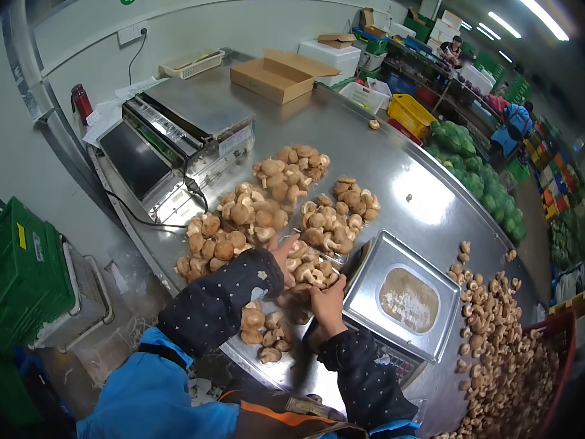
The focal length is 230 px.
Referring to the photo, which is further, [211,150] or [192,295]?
[211,150]

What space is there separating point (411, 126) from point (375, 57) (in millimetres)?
1157

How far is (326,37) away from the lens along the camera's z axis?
5.736ft

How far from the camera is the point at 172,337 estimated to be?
0.251 m

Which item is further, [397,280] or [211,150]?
[211,150]

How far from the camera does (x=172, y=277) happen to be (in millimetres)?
526

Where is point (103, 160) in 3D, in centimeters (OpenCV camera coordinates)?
(-77.2, -23.9, 65.4)

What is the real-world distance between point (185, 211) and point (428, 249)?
2.739 feet

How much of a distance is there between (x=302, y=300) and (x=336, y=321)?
0.146 m

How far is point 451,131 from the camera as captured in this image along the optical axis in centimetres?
177.8

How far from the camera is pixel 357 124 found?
100.6 centimetres

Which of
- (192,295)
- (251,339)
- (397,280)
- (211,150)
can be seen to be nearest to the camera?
(192,295)

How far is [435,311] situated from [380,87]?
3.021 meters

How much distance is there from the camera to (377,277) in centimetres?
49.9

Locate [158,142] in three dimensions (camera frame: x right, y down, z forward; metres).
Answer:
(-0.416, -0.241, 0.583)

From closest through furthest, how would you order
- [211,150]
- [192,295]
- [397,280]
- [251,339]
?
[192,295]
[251,339]
[397,280]
[211,150]

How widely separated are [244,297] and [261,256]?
78 millimetres

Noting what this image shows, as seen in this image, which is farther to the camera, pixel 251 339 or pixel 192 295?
pixel 251 339

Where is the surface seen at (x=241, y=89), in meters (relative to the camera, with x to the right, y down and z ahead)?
(-0.264, -0.686, 1.027)

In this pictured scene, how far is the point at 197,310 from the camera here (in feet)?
0.925

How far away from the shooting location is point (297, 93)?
37.65 inches

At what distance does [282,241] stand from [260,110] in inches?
31.81

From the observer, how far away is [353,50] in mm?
1934
